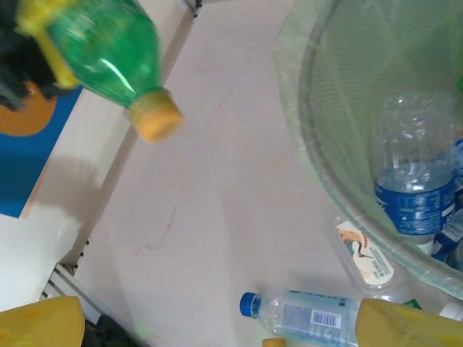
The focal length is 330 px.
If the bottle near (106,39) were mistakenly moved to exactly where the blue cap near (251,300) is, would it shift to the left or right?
Right
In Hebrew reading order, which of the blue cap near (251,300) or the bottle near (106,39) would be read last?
The bottle
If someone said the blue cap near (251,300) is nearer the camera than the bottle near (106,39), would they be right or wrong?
Wrong
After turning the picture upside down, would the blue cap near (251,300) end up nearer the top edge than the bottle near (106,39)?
Yes
